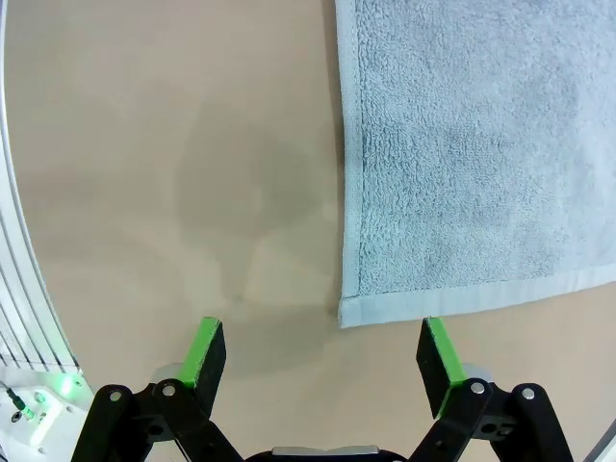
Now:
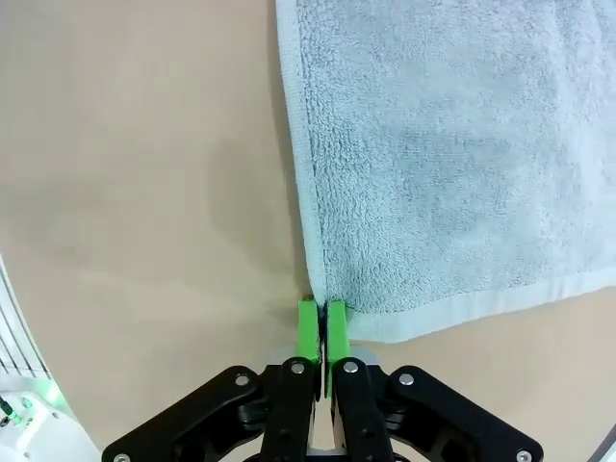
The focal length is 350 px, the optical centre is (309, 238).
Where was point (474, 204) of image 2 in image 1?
[506, 201]
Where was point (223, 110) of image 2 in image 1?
[284, 106]
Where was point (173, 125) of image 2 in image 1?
[233, 118]
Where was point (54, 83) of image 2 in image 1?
[103, 71]
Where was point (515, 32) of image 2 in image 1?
[544, 44]
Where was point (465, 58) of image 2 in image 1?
[501, 67]
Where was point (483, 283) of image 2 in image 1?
[509, 273]
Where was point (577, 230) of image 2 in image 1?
[591, 226]
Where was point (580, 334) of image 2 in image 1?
[590, 324]
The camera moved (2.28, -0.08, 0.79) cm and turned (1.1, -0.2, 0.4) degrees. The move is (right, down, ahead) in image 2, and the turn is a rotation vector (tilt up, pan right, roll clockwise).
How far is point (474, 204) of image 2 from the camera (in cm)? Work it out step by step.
Match in image 1: (506, 201)
Lens distortion: too large to triangulate
Estimated depth ~ 14.9 cm
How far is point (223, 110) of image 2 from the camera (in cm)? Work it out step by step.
Match in image 1: (284, 106)
Lens distortion: too large to triangulate
Estimated depth ~ 12.5 cm
